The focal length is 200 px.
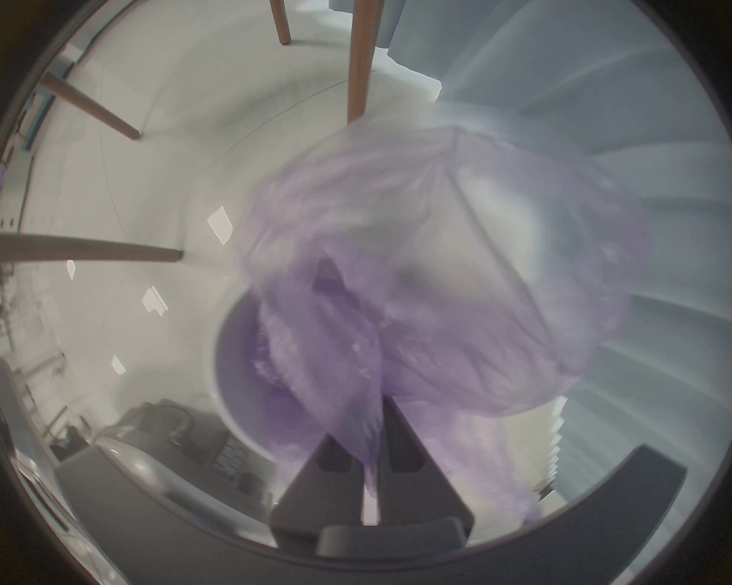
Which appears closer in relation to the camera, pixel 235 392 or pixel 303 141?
pixel 235 392

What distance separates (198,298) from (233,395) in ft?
0.956

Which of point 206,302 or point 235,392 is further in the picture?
point 206,302

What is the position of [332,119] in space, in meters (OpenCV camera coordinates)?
(-0.064, -0.329, 0.294)

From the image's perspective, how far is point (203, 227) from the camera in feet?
0.974

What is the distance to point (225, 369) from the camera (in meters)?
0.140

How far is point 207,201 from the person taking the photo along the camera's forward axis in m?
0.289

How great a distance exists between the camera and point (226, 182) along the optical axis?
0.289m

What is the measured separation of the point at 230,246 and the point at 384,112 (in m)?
0.391

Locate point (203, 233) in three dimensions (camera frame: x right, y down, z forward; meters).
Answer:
(-0.311, -0.114, 0.299)

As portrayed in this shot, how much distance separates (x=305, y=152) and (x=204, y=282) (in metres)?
0.310

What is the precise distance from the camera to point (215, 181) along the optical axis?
284 millimetres

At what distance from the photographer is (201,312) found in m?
0.323

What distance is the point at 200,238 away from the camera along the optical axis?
0.984 feet

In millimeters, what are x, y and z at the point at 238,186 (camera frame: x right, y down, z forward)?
(-236, -197, 295)

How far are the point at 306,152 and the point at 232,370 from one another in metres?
0.359

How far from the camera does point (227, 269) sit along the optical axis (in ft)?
1.048

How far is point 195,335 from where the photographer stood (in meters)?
0.328

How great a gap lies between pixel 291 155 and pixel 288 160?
0.012 metres

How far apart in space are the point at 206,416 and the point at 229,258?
408 millimetres
